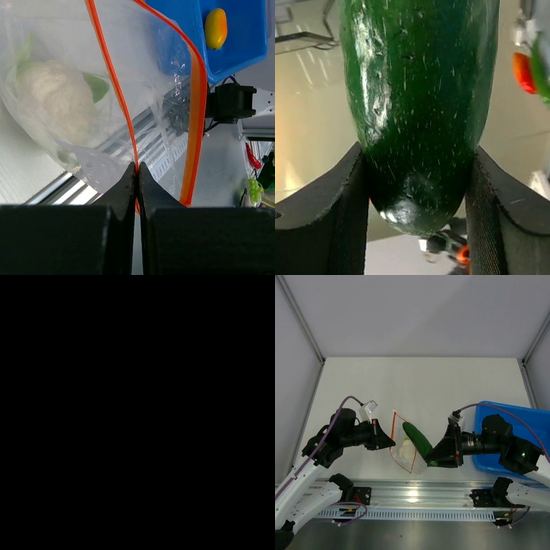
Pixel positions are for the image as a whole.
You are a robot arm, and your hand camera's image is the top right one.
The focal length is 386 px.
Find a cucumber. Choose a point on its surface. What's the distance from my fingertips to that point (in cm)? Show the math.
Where the fingertips would meet: pixel (418, 139), depth ≈ 14.9 cm
Cucumber: pixel (417, 25), depth ≈ 9.9 cm
Forward = object depth - fingertip depth = 9.9 - 14.9 = -5.0 cm
Right of the fingertips ≈ 0.0 cm
Down from the fingertips ≈ -3.5 cm
Total distance = sqrt(forward^2 + right^2 + down^2) = sqrt((-5.0)^2 + 0.0^2 + (-3.5)^2) = 6.1 cm
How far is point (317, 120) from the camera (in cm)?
106.3
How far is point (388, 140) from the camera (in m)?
0.113
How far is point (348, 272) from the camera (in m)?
0.086
